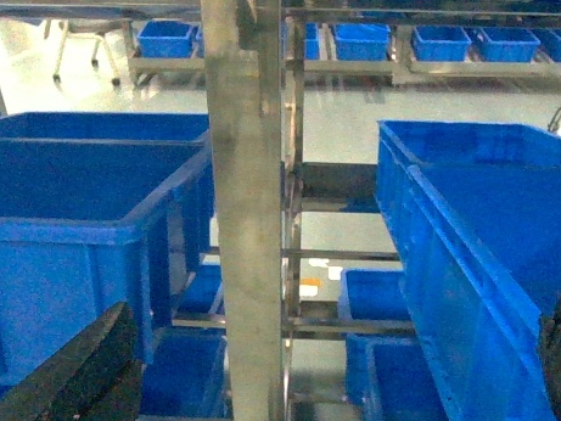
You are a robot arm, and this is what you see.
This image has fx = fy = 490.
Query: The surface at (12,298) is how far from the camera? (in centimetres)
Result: 44.0
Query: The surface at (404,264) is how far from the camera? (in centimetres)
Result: 69.3
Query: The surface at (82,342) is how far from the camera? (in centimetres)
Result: 8.8
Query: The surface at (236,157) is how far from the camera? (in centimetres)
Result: 26.4
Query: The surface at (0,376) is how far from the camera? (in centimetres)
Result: 46.6
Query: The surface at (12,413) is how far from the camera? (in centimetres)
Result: 7.2
